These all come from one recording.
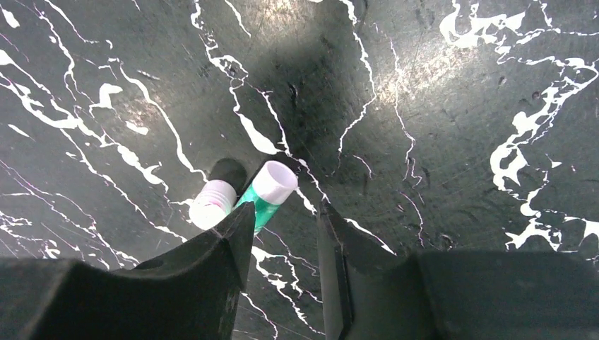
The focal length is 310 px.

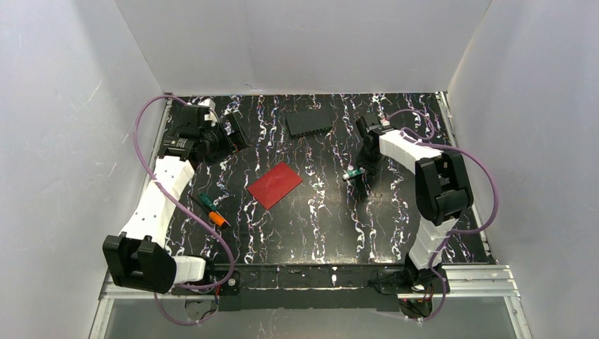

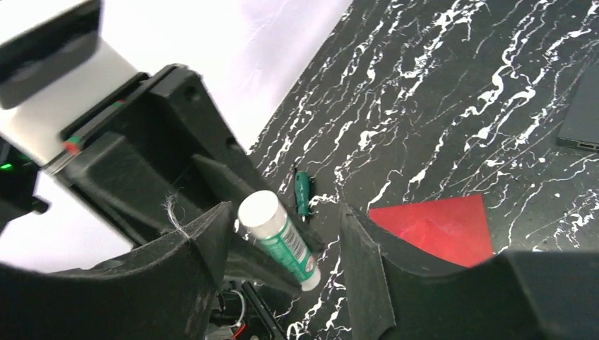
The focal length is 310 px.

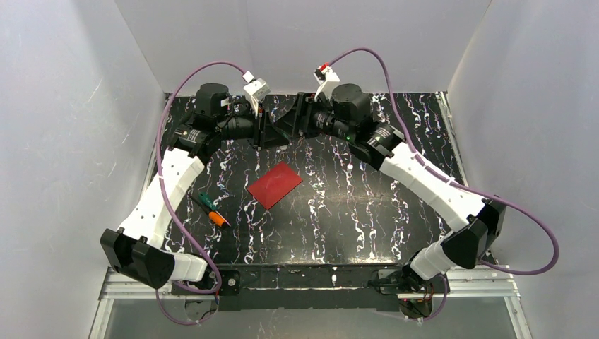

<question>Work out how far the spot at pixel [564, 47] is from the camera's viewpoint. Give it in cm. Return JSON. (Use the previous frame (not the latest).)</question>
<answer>{"value_cm": 42.0}</answer>
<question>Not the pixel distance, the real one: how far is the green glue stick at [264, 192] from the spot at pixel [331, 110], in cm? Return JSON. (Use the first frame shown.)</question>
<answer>{"value_cm": 5.0}</answer>
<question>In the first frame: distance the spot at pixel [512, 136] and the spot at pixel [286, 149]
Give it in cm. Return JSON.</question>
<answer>{"value_cm": 11.0}</answer>
